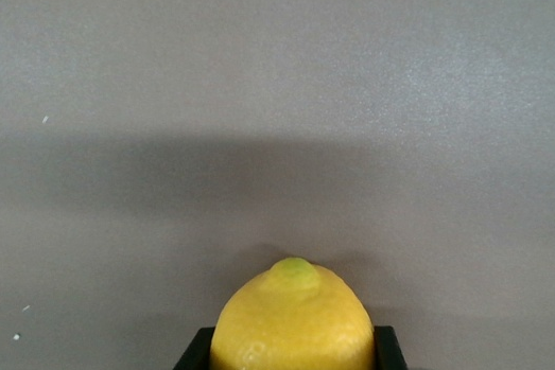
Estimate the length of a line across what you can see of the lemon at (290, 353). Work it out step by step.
Actual span ≈ 5.4 cm
Opposite edges: (210, 353), (373, 353)
Span in pixels = 373 - 210 = 163 px
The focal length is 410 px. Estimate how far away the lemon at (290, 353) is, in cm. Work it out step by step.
Distance from the camera = focal length * actual span / span in pixels = 410 * 5.4 / 163 = 13.6 cm
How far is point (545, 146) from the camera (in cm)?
16.0
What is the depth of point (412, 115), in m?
0.159
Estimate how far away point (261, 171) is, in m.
0.165
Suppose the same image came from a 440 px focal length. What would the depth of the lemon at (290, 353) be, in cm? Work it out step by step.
Distance from the camera = focal length * actual span / span in pixels = 440 * 5.4 / 163 = 14.6 cm
